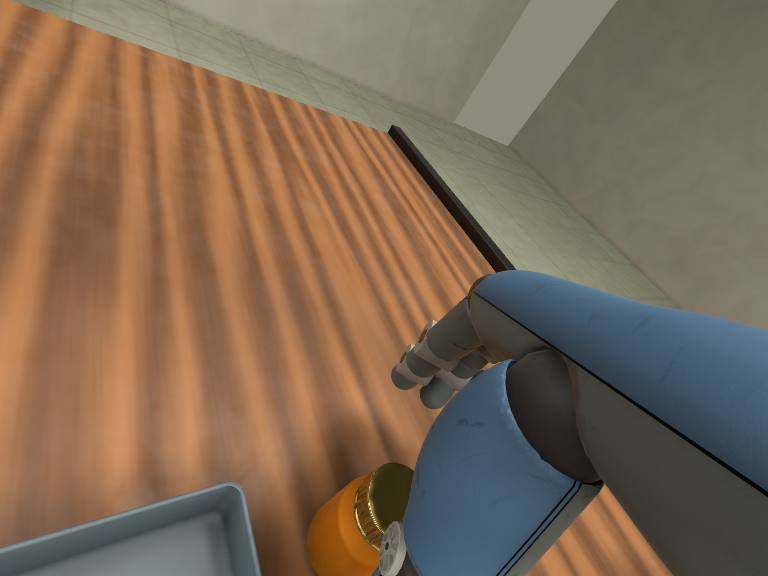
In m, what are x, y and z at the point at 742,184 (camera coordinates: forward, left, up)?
(4.329, -4.131, 1.193)

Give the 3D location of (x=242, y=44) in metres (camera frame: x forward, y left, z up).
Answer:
(3.545, 1.335, 2.297)

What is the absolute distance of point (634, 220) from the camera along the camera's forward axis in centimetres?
517.6

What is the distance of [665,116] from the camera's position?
4.919 metres

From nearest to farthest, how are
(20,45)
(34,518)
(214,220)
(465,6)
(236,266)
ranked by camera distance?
1. (34,518)
2. (236,266)
3. (214,220)
4. (20,45)
5. (465,6)

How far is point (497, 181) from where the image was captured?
4690 millimetres

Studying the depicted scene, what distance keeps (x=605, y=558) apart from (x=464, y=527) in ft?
1.321

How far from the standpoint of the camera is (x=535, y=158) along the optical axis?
6.337m

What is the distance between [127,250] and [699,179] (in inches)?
239.76

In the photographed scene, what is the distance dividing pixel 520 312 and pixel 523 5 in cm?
597.0

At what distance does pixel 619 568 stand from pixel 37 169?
0.714 metres

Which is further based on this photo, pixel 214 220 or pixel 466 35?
pixel 466 35

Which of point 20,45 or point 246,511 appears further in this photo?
point 20,45

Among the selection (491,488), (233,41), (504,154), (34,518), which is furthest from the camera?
(504,154)

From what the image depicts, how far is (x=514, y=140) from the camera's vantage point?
6655 millimetres

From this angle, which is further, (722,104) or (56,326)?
(722,104)

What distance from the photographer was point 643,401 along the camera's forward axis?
78 millimetres

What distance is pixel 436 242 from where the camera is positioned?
2.290 feet

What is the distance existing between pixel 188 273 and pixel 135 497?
8.10 inches

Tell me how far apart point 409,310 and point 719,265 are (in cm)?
560.9

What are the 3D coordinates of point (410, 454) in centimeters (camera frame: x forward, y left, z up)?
(35.8, -2.5, -15.9)

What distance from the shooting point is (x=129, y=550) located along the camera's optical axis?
0.716 ft

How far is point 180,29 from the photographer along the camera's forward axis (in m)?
3.058
